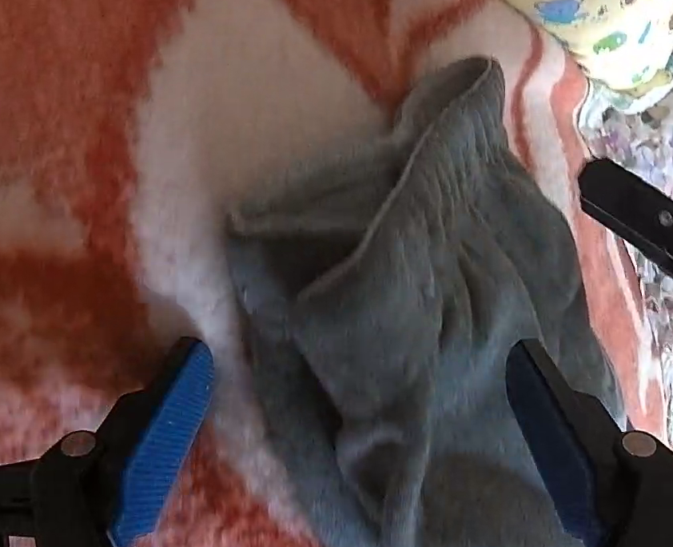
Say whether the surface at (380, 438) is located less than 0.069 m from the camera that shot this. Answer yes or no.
no

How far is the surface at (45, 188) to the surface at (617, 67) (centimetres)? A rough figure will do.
40

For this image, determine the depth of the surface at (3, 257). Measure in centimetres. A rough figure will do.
10

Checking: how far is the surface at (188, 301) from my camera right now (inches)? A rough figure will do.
5

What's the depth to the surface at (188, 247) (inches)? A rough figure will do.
5

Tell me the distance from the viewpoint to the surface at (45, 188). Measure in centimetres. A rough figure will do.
10

